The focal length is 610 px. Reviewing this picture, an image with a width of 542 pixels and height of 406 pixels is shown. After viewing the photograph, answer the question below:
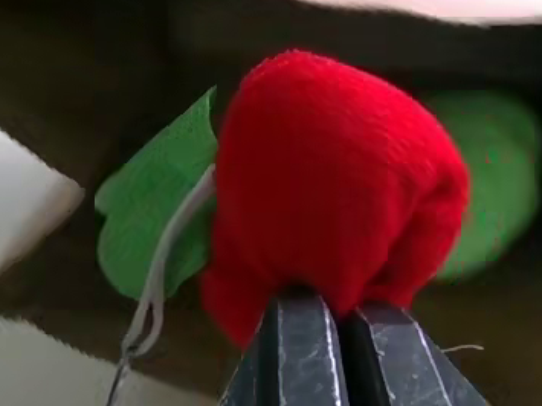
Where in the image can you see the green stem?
(158, 197)

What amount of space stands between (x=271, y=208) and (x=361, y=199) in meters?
0.01

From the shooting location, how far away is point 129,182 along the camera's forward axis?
0.486 feet

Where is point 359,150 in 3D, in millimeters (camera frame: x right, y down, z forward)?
(12, -7, 85)

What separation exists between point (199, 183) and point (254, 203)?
0.04 meters

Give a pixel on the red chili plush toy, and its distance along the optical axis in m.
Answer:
[330,182], 0.085 m

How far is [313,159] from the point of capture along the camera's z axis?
0.284 feet

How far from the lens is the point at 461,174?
9.3 centimetres

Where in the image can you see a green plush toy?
(493, 167)

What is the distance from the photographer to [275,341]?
0.235 feet

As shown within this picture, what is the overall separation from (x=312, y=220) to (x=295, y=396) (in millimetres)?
30

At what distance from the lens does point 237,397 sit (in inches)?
2.70

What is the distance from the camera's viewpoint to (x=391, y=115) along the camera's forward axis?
0.09 m

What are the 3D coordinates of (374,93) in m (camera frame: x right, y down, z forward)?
(0.015, -0.016, 0.091)

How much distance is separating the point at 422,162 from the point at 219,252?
41 mm

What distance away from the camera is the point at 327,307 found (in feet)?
0.27

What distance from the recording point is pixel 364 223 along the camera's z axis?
8.4 centimetres
